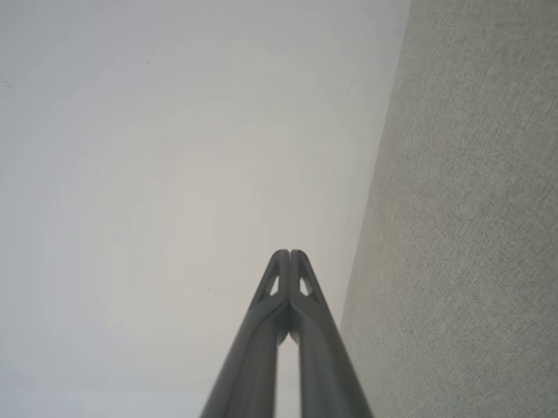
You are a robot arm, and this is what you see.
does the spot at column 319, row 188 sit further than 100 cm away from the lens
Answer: No.
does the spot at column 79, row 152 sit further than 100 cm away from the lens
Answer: No.
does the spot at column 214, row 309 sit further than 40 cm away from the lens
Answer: Yes.
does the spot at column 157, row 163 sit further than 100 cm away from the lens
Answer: No.
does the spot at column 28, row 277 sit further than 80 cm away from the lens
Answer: No.
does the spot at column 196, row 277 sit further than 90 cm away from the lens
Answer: No.
